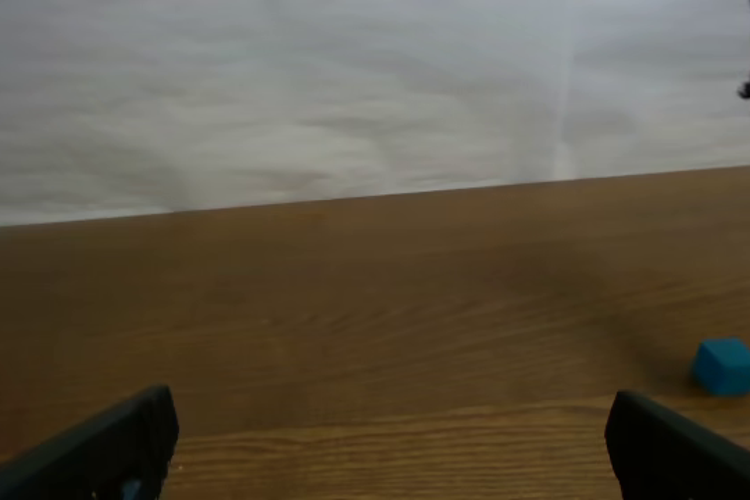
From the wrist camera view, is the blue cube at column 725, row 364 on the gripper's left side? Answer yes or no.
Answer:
no
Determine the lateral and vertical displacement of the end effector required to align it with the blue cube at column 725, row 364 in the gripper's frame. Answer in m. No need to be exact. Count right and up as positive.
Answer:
(0.21, -0.12)
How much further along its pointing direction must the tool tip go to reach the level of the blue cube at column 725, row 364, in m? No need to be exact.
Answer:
0.17
